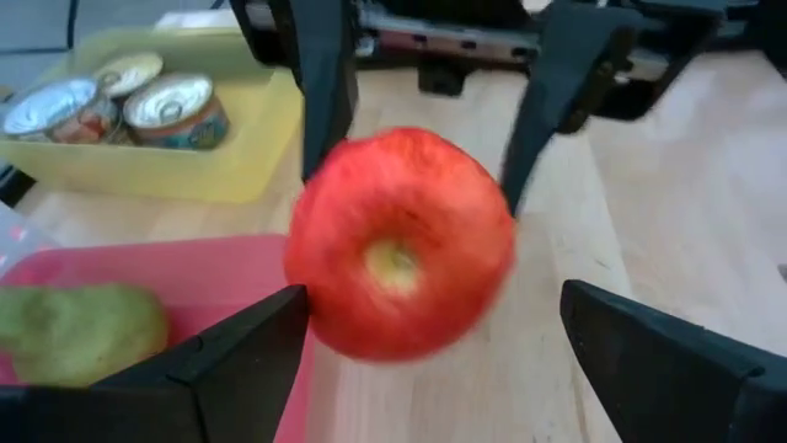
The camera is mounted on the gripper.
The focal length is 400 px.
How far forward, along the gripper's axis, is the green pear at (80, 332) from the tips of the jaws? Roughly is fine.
Approximately 9 centimeters.

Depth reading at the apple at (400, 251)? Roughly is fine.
About 11 centimeters from the camera.

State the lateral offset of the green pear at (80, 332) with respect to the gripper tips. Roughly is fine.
It comes to 18 centimeters to the left.

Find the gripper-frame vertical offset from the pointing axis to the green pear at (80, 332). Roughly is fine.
You need 7 centimeters down.

